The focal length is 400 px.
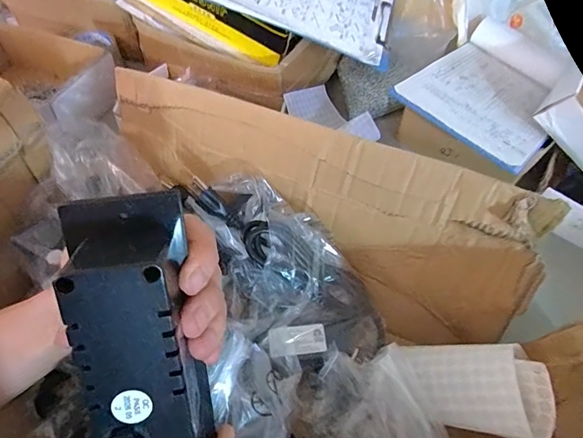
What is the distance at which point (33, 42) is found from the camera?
0.73m

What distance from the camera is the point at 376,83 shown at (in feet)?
2.42

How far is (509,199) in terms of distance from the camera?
1.374ft

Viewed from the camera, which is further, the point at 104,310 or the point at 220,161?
the point at 220,161

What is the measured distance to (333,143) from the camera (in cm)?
46.4

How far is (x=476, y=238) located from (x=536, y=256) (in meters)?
0.06

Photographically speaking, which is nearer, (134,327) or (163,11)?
(134,327)

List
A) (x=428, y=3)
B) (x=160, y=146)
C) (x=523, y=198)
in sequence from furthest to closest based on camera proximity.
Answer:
(x=428, y=3)
(x=160, y=146)
(x=523, y=198)

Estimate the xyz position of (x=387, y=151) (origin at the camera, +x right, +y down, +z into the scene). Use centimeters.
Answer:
(10.7, -7.5, 45.0)

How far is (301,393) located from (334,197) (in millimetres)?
226

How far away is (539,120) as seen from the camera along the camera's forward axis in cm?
59.0

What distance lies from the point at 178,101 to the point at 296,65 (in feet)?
0.82

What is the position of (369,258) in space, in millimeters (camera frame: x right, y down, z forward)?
(99, 50, 513)

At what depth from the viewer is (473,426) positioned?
1.209 ft

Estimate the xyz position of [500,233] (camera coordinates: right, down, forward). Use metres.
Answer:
(0.224, 0.016, 0.435)

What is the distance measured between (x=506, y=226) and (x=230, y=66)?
18.70 inches

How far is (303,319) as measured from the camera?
44.3cm

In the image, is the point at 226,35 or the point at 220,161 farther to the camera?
the point at 226,35

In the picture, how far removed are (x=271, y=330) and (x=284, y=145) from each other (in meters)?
0.21

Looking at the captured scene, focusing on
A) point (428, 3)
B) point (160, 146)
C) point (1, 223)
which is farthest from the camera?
point (428, 3)

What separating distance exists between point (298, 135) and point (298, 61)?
250 millimetres

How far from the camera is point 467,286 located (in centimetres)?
46.2

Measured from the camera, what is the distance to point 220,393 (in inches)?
12.82
